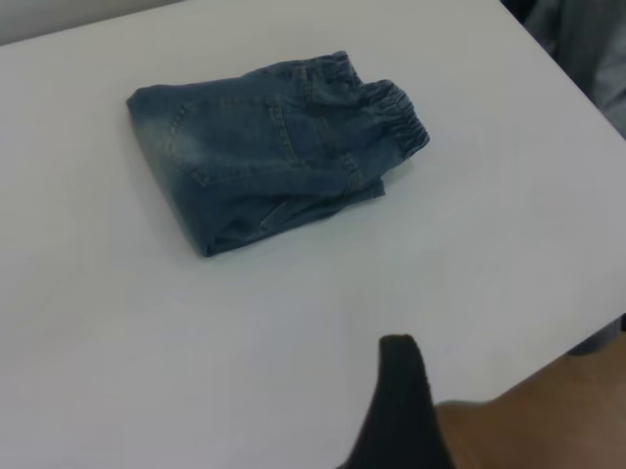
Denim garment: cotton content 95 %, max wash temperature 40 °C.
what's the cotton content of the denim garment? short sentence The denim garment's cotton content is 95 %.
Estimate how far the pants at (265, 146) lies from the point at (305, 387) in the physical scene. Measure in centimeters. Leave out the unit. 23.8
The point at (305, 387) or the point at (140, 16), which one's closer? point at (305, 387)
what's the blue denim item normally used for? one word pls Wearing
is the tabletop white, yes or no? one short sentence Yes, the tabletop is white.
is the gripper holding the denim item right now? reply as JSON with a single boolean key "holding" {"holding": false}
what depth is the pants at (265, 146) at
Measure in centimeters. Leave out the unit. 59.6
